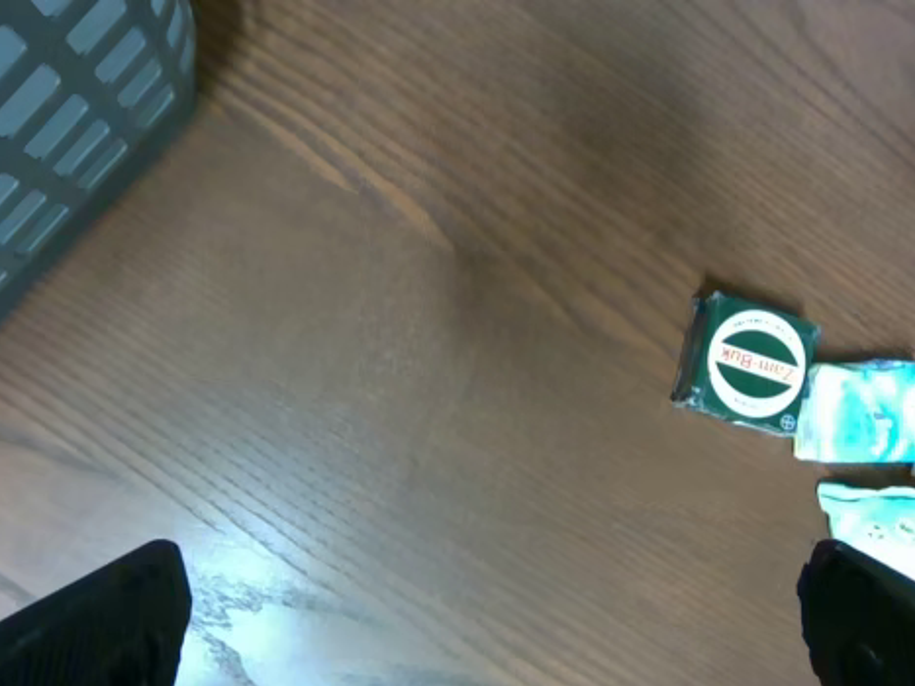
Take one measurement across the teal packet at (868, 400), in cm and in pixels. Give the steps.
True size ~ 5.3 cm
Edges: (868, 363), (868, 463)
Size in pixels = 463 - 363 = 100 px
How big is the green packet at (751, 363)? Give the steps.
True size ~ 6.4 cm
Edges: (684, 347), (804, 377)
Size in pixels = sqrt((804 - 684)**2 + (377 - 347)**2) = 124 px
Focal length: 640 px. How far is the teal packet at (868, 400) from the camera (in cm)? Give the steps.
Depth = focal length * true size / size in pixels = 640 * 5.3 / 100 = 33.9 cm
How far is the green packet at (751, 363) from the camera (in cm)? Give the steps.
Depth = focal length * true size / size in pixels = 640 * 6.4 / 124 = 33.0 cm
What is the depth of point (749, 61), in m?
0.375
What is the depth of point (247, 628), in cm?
30.8
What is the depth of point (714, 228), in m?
0.362
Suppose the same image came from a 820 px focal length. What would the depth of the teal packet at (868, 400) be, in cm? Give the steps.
Depth = focal length * true size / size in pixels = 820 * 5.3 / 100 = 43.5 cm
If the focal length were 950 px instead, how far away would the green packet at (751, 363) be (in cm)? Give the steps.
Depth = focal length * true size / size in pixels = 950 * 6.4 / 124 = 49.0 cm
